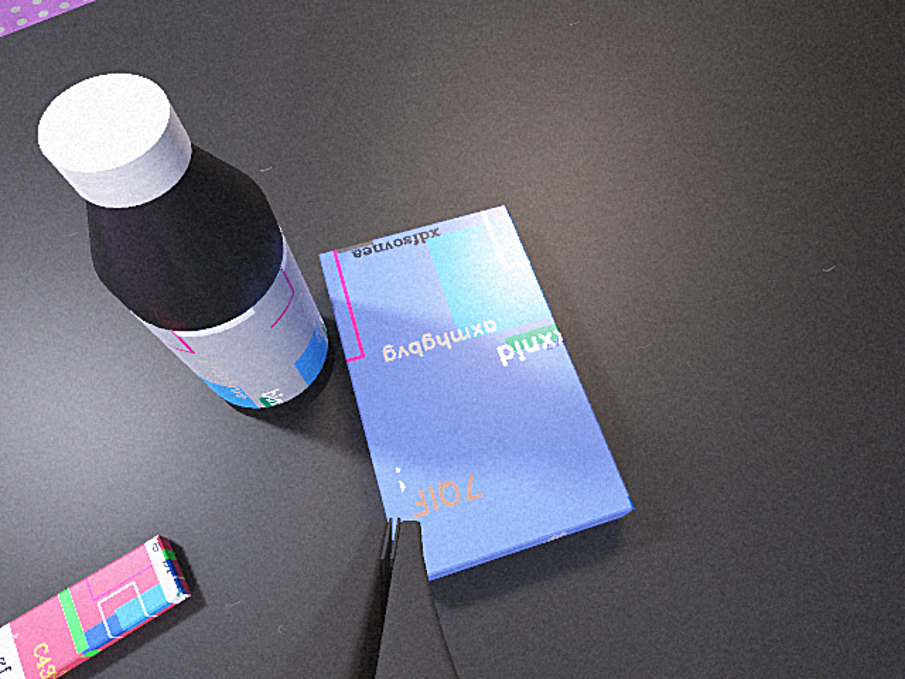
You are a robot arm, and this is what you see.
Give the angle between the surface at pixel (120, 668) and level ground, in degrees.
0°.
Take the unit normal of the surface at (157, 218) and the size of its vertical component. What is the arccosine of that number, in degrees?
65°.
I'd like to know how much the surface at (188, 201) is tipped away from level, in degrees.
65°.
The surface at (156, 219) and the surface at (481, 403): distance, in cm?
13.5 centimetres.
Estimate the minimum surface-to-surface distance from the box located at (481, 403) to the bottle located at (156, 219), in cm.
0.5 centimetres.
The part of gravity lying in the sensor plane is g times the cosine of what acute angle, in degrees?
65°.
